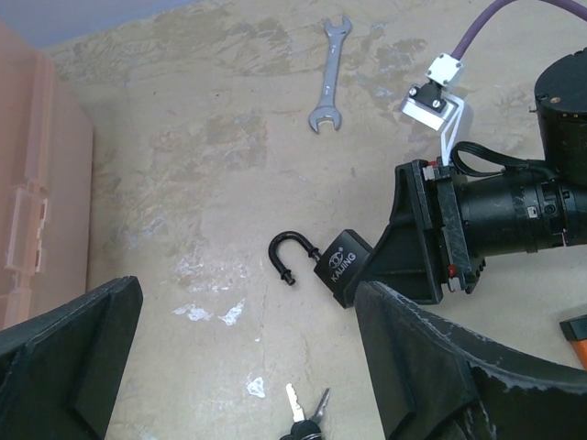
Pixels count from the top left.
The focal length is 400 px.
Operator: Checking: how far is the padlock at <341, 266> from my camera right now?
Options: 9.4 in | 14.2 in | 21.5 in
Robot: 14.2 in
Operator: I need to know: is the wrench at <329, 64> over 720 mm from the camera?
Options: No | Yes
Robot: No
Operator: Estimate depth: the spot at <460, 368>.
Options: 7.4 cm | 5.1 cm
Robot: 7.4 cm
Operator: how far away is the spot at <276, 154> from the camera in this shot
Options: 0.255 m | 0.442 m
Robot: 0.442 m
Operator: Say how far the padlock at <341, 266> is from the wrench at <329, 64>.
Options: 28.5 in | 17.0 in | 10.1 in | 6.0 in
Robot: 10.1 in
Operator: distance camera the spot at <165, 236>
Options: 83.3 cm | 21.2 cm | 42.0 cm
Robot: 42.0 cm
